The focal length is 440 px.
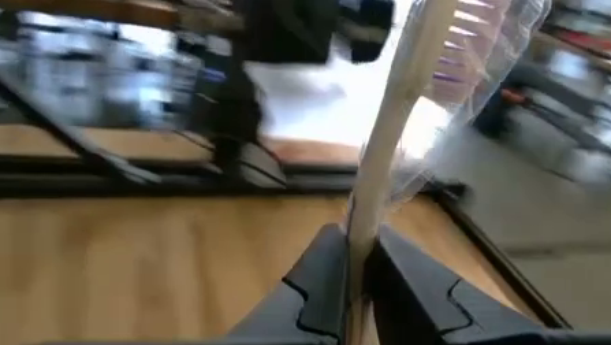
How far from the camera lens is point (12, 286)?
1.460 ft

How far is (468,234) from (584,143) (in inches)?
118.68

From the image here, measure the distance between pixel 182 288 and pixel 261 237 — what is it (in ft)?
0.432

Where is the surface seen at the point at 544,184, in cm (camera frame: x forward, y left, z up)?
(287.3, -157.8, -7.7)

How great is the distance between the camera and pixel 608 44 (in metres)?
3.203

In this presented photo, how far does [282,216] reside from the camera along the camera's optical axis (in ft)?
2.070

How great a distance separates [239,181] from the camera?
0.646 meters

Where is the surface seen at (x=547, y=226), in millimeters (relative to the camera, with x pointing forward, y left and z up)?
(2419, -1344, -300)

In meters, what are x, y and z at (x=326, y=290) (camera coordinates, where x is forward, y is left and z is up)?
(0.071, -0.003, -0.019)

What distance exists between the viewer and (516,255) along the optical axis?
6.988 feet

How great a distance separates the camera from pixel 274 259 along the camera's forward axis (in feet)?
1.831

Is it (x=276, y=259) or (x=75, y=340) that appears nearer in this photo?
(x=75, y=340)

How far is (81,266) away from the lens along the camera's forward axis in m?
0.484

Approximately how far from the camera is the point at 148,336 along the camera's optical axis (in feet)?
1.414

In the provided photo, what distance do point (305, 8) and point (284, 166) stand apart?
15.64 inches

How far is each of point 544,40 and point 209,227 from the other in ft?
11.223

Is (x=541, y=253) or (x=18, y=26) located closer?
(x=18, y=26)

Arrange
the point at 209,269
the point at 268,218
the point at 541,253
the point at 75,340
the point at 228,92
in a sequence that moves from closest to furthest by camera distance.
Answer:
the point at 75,340
the point at 209,269
the point at 228,92
the point at 268,218
the point at 541,253

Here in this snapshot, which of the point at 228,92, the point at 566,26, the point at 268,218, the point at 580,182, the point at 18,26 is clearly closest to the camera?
the point at 228,92

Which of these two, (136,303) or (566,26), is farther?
(566,26)

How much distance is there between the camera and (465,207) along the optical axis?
0.749 metres

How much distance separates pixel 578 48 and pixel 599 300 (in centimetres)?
190.7

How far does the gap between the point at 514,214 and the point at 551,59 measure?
5.233 ft
